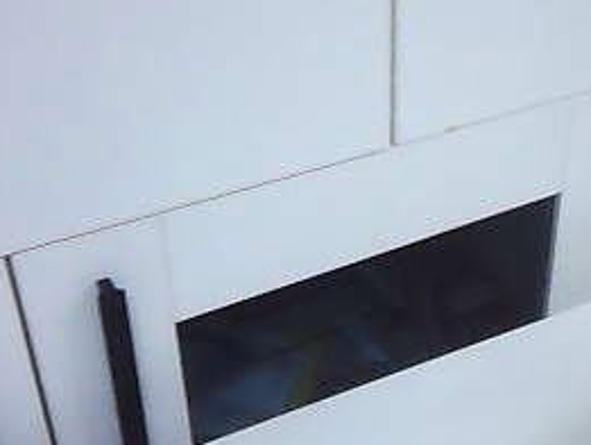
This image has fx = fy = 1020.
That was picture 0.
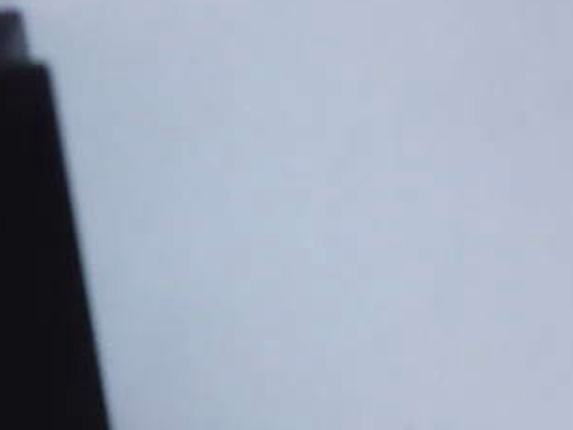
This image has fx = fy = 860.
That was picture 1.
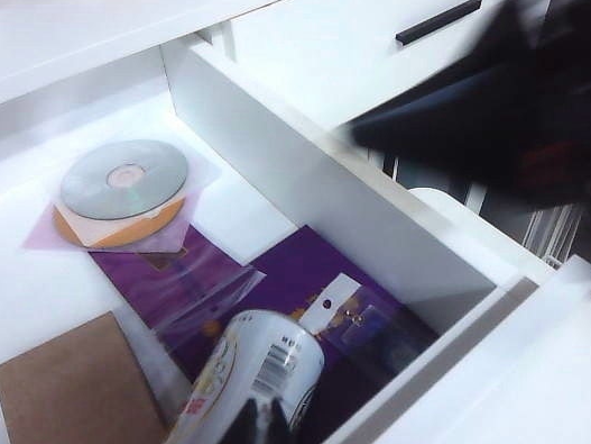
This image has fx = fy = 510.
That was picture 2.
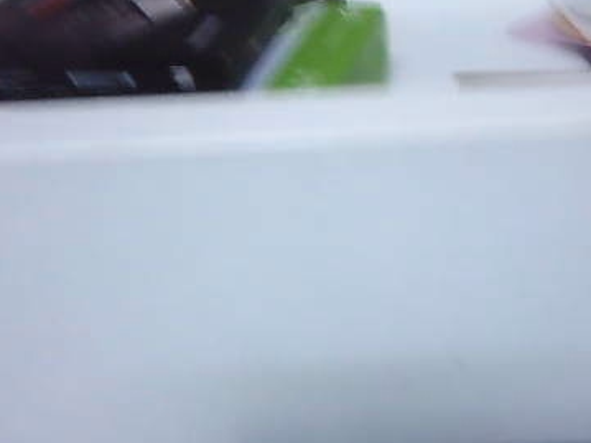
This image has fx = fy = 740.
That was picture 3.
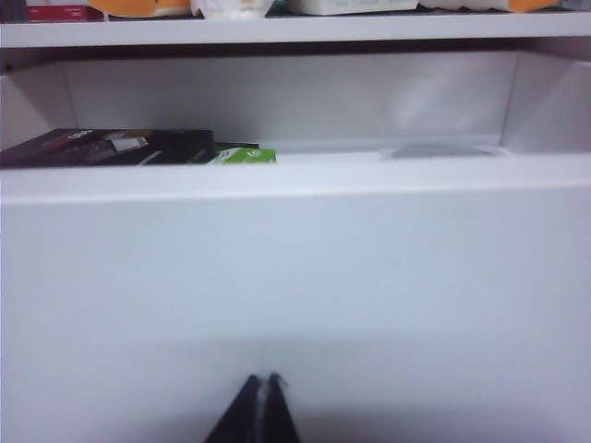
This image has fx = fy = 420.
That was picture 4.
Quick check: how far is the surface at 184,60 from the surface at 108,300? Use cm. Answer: The distance from the surface at 184,60 to the surface at 108,300 is 41.4 cm.
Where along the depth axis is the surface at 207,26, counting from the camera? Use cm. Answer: As far as I can tell, the surface at 207,26 is 35.4 cm from the camera.
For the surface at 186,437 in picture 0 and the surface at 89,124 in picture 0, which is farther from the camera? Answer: Seen from the camera, of the surface at 186,437 in picture 0 and the surface at 89,124 in picture 0 the further one is the surface at 186,437 in picture 0.
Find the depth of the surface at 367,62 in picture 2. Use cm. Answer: The range from the camera to the surface at 367,62 in picture 2 is 60.1 cm.
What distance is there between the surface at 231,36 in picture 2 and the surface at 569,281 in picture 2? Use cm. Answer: The distance separating the surface at 231,36 in picture 2 and the surface at 569,281 in picture 2 is roughly 34.2 cm.
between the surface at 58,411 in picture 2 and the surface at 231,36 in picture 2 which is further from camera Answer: Of the pair the surface at 58,411 in picture 2 and the surface at 231,36 in picture 2, the one farther out is the surface at 231,36 in picture 2.
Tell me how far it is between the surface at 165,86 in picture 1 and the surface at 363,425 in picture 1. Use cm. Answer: The Euclidean distance from the surface at 165,86 in picture 1 to the surface at 363,425 in picture 1 measures 4.8 cm.
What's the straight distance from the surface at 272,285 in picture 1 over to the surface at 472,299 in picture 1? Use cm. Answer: Going straight from the surface at 272,285 in picture 1 to the surface at 472,299 in picture 1 covers 2.2 cm.
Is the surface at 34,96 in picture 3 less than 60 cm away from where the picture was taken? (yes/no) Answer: yes
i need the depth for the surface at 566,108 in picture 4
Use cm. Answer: Measured from the camera, the surface at 566,108 in picture 4 is 40.6 cm away.
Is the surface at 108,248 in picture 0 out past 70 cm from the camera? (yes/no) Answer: no
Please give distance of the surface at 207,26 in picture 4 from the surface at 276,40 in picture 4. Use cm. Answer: The 3D distance between the surface at 207,26 in picture 4 and the surface at 276,40 in picture 4 comes to 5.9 cm.
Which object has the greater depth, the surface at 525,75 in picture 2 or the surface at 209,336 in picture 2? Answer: When the surface at 525,75 in picture 2 and the surface at 209,336 in picture 2 are compared by camera distance, the farther is the surface at 209,336 in picture 2.
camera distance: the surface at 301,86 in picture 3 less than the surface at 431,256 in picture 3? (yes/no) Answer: no
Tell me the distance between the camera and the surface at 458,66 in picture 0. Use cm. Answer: The camera sees the surface at 458,66 in picture 0 at a depth of 55.7 cm.
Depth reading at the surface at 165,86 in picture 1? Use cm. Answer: As far as I can tell, the surface at 165,86 in picture 1 is 7.8 cm from the camera.
